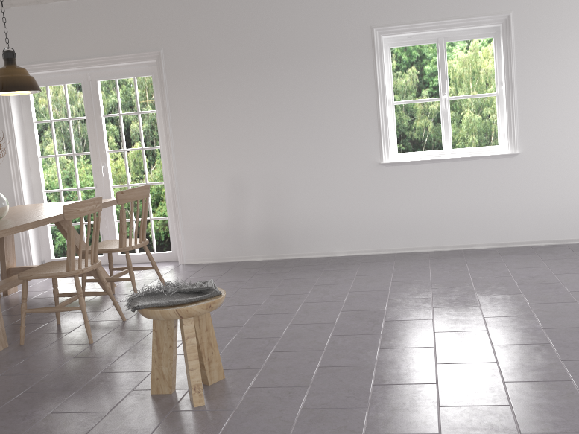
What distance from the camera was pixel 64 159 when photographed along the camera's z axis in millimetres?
6927

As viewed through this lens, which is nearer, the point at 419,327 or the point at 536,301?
the point at 419,327

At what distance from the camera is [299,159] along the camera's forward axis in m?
6.23

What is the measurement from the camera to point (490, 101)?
237 inches

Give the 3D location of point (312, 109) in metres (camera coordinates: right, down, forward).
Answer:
(0.22, -1.00, 6.14)

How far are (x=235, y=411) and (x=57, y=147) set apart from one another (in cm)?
473

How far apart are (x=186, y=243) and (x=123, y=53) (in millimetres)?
1921

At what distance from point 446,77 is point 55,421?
447 centimetres

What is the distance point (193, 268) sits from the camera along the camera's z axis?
6361 millimetres

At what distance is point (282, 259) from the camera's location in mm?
6389

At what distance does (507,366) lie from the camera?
3.20 metres

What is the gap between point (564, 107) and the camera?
5.70 m

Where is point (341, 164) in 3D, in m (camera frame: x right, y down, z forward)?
(0.49, -0.49, 6.16)

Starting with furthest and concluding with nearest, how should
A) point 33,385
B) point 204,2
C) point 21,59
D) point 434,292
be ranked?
point 21,59
point 204,2
point 434,292
point 33,385

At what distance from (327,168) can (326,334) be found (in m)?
2.51

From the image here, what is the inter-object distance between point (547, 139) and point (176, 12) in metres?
3.61

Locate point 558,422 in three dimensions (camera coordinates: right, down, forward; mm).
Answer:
(1067, 816, 2586)

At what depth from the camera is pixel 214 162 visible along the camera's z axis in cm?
640

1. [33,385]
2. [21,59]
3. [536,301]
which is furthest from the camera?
[21,59]

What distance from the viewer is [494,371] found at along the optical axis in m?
3.16

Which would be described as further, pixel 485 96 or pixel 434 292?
pixel 485 96

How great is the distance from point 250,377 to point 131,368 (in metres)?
0.74
